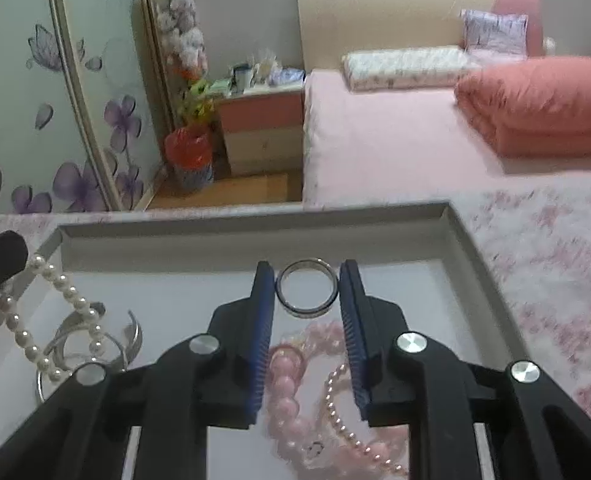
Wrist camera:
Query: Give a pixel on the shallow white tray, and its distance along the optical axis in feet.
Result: <462, 265>, 0.7 ft
